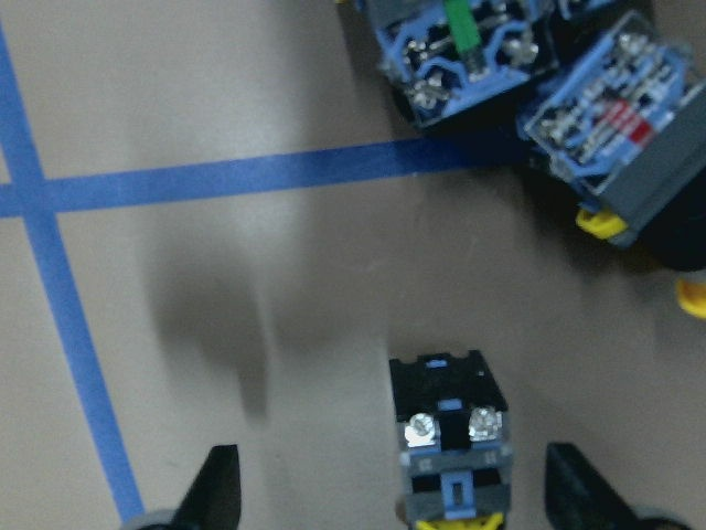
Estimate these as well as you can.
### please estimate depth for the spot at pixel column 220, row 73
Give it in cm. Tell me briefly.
13.6 centimeters.

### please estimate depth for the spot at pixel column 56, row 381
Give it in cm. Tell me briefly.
16.5 centimeters.

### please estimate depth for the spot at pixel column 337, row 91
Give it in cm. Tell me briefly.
13.7 centimeters.

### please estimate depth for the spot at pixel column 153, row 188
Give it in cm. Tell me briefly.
14.5 centimeters.

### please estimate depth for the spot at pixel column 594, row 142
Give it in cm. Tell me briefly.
11.4 centimeters.

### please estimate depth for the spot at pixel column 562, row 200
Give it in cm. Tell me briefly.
14.7 centimeters.

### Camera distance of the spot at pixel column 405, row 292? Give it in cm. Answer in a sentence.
Its depth is about 15.6 centimeters.

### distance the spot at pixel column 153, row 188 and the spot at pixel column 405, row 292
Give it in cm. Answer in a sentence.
I'd say 7.9 centimeters.

